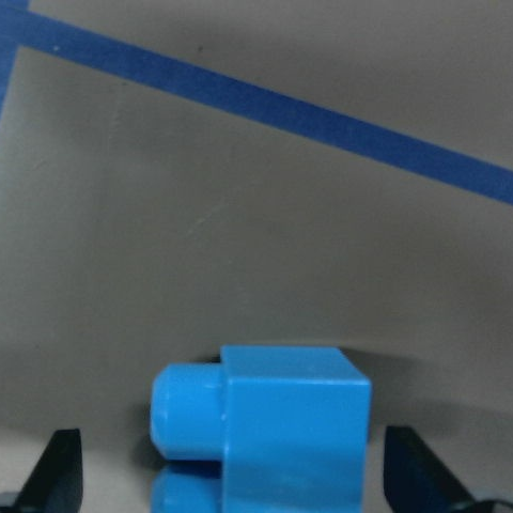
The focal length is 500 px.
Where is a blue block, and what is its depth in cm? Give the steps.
Pixel: (278, 414)
Edge pixels: (151, 429), (367, 429)
Apparent span = 367 − 151 = 216 px
Actual span ≈ 5.7 cm
Depth = focal length × actual span ÷ apparent span = 500 × 5.7 ÷ 216 = 13.2 cm
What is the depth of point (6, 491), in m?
0.162
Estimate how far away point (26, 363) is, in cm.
15.7
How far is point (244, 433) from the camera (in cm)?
12.8
